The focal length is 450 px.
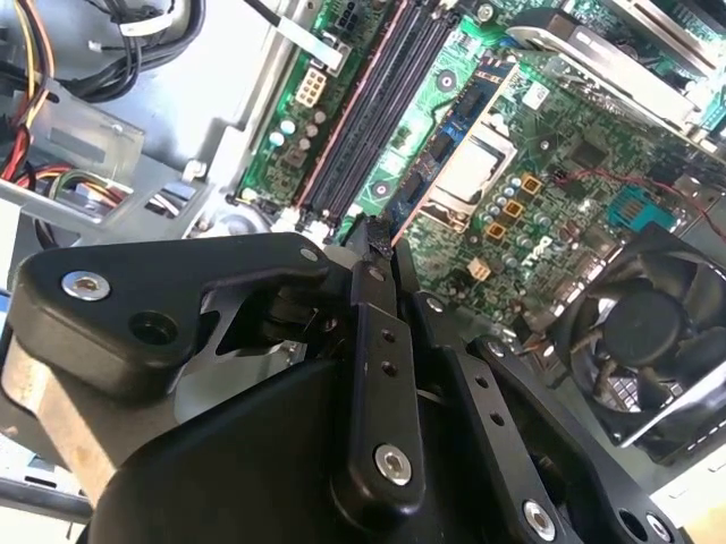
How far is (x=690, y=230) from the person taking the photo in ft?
0.838

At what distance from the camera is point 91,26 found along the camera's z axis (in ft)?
0.825

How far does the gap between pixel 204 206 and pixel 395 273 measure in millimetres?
167

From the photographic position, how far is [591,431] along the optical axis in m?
0.257

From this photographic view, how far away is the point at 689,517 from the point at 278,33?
330 mm

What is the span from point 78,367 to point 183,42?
242mm

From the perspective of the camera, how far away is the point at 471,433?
78 millimetres

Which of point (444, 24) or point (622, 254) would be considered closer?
point (444, 24)

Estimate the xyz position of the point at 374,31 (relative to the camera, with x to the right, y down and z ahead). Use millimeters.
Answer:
(7, -132, 245)

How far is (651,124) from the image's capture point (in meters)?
0.214

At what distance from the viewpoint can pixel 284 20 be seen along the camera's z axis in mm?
230

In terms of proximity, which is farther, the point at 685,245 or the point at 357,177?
the point at 357,177

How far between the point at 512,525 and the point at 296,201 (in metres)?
0.239

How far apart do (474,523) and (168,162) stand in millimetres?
288

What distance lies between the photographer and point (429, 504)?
0.220 ft

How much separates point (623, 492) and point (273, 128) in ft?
0.807

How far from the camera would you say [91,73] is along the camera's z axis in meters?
0.262

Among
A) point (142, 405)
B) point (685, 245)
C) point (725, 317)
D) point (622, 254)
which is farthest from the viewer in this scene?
point (622, 254)

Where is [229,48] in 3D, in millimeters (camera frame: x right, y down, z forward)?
(-77, -131, 261)

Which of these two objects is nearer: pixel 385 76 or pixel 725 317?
pixel 725 317

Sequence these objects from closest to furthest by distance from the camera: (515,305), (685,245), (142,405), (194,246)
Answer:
(142,405), (194,246), (685,245), (515,305)

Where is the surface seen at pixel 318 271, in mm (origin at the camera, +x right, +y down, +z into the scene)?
(-10, 0, 108)

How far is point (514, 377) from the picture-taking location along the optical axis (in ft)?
0.350
